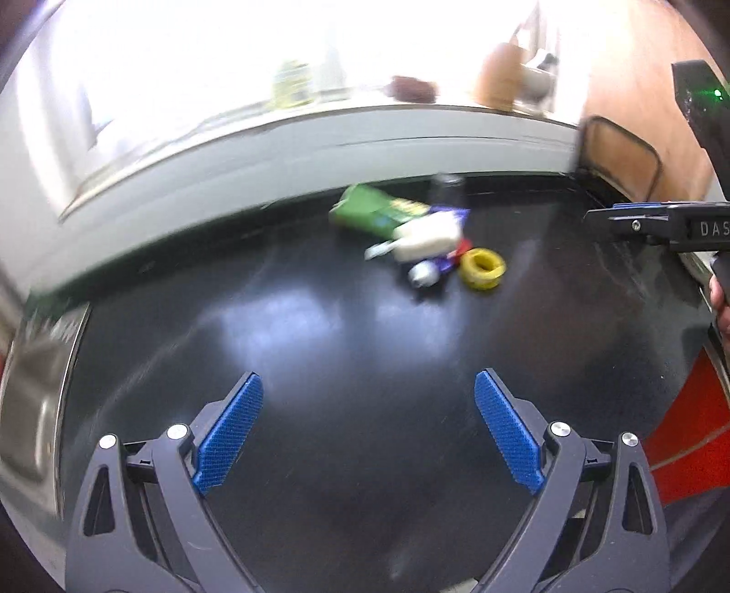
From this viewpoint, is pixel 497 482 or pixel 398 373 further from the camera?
pixel 398 373

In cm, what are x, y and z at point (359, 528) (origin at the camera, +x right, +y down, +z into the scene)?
(-0.6, 18.8, 16.9)

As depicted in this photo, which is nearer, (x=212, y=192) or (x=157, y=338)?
(x=157, y=338)

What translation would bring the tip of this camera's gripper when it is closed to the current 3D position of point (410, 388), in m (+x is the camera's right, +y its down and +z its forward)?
(0.042, 0.053, 0.125)

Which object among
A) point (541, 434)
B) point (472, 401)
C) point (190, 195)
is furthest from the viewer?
point (190, 195)

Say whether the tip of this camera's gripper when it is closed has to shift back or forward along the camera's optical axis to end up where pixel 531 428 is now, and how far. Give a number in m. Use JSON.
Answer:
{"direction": "back", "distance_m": 0.061}

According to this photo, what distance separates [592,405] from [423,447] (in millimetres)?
203

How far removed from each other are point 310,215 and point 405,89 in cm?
26.8

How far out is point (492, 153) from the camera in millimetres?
453

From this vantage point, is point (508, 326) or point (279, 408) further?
point (508, 326)

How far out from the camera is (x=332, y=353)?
285 mm

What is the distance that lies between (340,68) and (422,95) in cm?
14.3

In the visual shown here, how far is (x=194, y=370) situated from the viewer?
269mm

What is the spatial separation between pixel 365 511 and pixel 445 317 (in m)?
0.22

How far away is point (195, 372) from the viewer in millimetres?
266

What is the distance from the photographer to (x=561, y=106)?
0.44 metres

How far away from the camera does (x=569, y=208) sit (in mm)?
490

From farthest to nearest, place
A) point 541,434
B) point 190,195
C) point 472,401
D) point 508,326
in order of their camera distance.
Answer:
point 190,195, point 508,326, point 472,401, point 541,434

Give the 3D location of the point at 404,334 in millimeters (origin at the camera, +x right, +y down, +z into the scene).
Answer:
(41, 40, 298)

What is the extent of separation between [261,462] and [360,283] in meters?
0.24

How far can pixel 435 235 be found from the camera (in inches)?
12.71

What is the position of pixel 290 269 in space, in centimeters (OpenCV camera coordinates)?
(-10.3, -3.7, 37.2)

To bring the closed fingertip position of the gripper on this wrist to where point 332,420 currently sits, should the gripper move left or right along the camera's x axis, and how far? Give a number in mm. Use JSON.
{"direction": "left", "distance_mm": 30}

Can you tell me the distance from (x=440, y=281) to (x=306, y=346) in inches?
7.25

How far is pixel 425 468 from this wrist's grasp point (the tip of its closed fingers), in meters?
0.14

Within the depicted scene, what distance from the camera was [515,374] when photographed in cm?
25.7

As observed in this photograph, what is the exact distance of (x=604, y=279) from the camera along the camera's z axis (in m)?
0.34
